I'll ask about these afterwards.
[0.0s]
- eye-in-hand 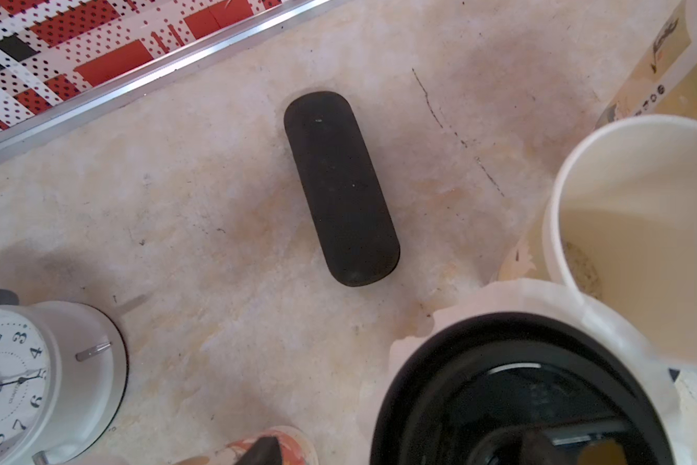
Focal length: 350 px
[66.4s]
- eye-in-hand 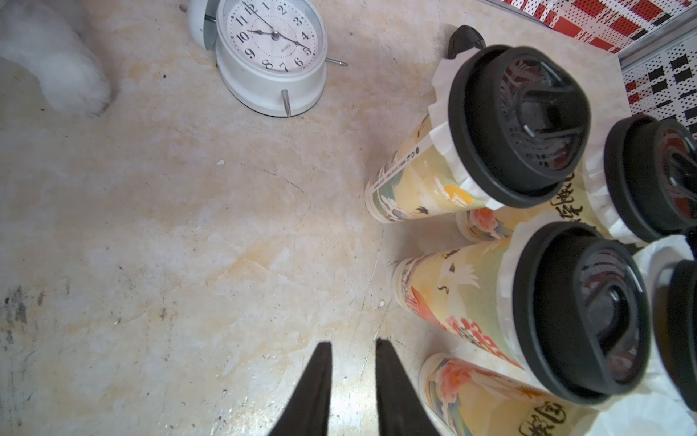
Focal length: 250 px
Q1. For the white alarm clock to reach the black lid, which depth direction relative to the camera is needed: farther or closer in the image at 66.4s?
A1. closer

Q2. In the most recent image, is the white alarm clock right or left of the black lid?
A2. left

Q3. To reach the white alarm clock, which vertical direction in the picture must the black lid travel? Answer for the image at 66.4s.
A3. up

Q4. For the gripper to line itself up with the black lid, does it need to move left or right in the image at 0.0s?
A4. right

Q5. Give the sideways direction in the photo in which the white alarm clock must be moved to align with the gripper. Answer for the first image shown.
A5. right

